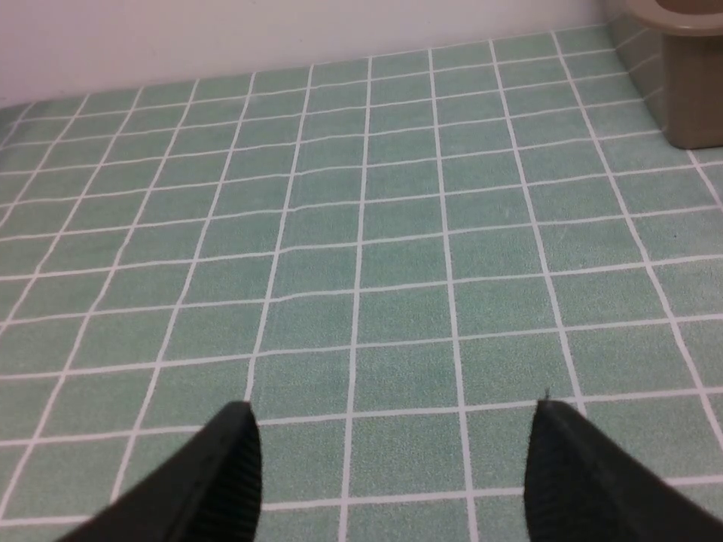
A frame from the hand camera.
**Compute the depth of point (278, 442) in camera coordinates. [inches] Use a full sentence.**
Relative to the camera, point (278, 442) sits at a depth of 11.0 inches.

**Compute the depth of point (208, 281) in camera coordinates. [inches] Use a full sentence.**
Relative to the camera, point (208, 281) sits at a depth of 14.3 inches.

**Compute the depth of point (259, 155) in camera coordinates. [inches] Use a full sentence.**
Relative to the camera, point (259, 155) sits at a depth of 17.8 inches.

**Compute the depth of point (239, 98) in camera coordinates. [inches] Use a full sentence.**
Relative to the camera, point (239, 98) sits at a depth of 20.4 inches.

